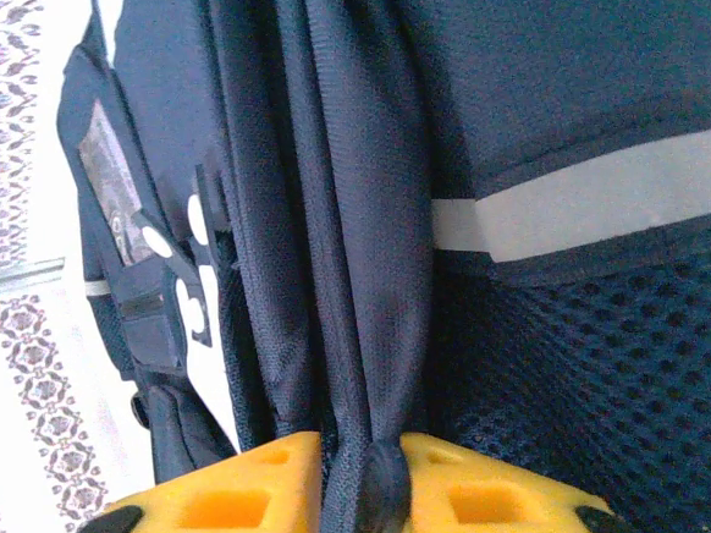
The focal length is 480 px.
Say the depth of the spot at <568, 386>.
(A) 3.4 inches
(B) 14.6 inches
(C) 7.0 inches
A

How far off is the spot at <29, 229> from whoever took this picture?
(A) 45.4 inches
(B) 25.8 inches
B

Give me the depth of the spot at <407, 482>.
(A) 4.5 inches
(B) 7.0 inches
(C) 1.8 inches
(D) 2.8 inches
D

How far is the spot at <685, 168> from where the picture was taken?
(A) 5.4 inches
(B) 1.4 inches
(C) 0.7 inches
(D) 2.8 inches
D

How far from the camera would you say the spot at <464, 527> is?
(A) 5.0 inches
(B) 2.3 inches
B

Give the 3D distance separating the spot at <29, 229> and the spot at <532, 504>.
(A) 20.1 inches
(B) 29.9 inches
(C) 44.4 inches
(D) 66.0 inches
B

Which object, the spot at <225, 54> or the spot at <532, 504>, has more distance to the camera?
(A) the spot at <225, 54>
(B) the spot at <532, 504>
A

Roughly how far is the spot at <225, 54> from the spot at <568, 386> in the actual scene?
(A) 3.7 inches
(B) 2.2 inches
A

